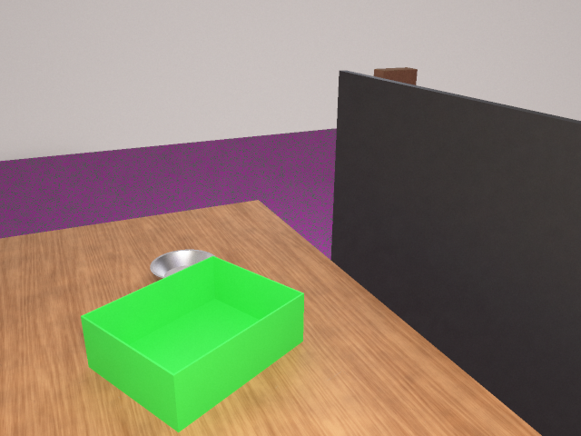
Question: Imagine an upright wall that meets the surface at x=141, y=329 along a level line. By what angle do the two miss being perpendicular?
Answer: about 90°

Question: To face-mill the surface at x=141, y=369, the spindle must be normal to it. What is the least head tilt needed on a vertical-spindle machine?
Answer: about 90°

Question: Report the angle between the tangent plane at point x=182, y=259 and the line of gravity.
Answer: about 40°

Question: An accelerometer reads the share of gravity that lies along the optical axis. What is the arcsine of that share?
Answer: about 22°

